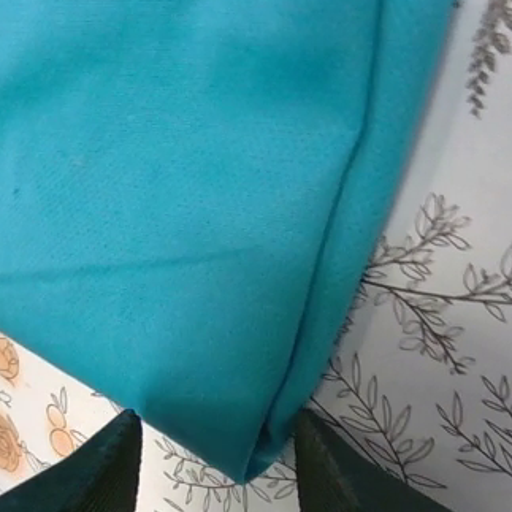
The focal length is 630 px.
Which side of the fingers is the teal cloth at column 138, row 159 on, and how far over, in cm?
left 1.9 cm
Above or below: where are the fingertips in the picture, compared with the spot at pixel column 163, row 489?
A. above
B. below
A. above
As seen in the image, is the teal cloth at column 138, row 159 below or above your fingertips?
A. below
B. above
B. above
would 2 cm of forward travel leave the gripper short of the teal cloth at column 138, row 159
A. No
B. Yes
B. Yes
